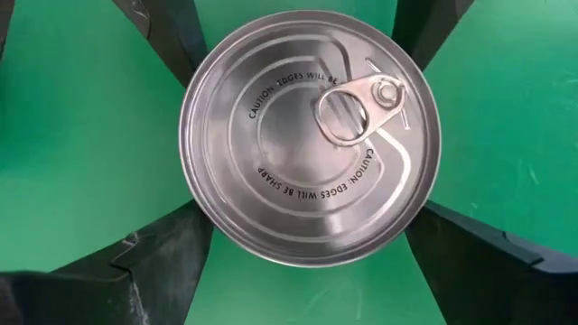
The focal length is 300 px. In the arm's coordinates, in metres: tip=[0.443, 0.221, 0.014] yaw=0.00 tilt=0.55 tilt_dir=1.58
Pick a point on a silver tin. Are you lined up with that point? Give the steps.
Silver tin: at (312, 198)
Going straight down, the gripper lands at: (317, 212)
Error right in the image ~ -0.004 m
Error up in the image ~ 0.004 m
Image right, in the arm's axes = (cos(yaw), sin(yaw)) = (cos(0.00), sin(0.00)) = (1.000, 0.000)
Image up, in the arm's axes = (-sin(yaw), cos(yaw)) = (0.000, 1.000)
Move = error right * image right + error up * image up = -0.004 * (1.000, 0.000) + 0.004 * (0.000, 1.000) = (-0.004, 0.004) m
Target = tip + move = (0.443, 0.221) + (-0.004, 0.004) = (0.439, 0.225) m
Length of the move = sqrt((-0.004)**2 + 0.004**2) = 0.006 m
Lined up (within 0.02 m)? 0.006 < 0.02, so yes
